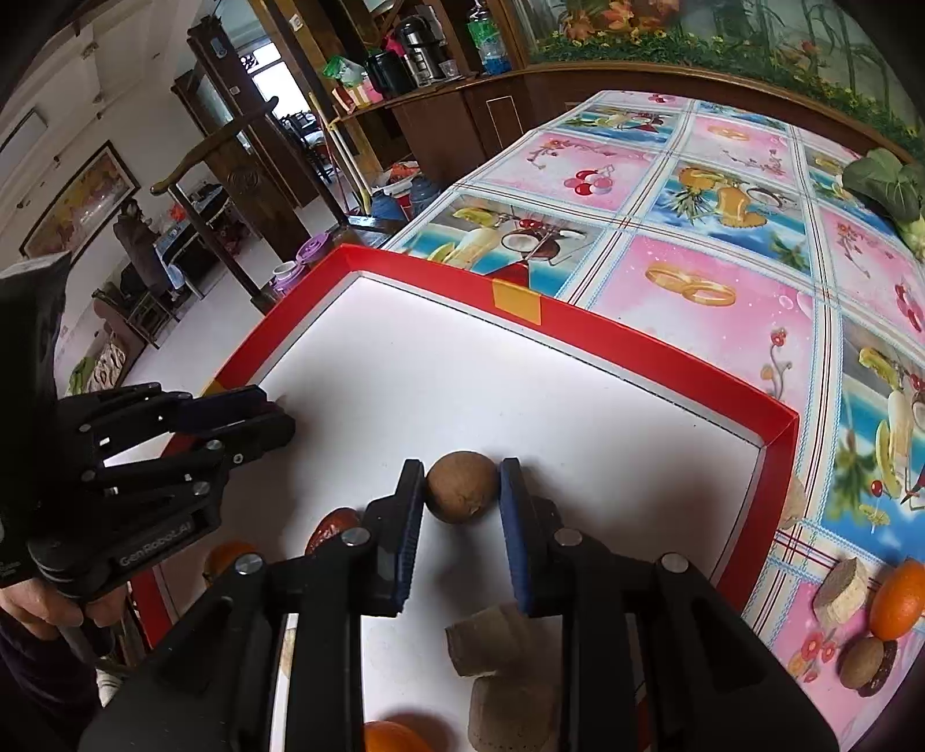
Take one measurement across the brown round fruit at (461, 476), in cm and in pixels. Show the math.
Real size ≈ 2.5 cm
Endpoints: (461, 450), (461, 524)
Apparent size = 524 - 450 = 74 px
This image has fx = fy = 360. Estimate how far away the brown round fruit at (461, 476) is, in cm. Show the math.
Distance from the camera = focal length * real size / apparent size = 360 * 2.5 / 74 = 12.2 cm
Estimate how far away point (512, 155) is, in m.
0.289
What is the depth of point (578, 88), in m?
0.856
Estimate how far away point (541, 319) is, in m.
0.147
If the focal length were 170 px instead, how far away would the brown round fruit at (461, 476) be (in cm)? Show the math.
Distance from the camera = focal length * real size / apparent size = 170 * 2.5 / 74 = 5.7 cm
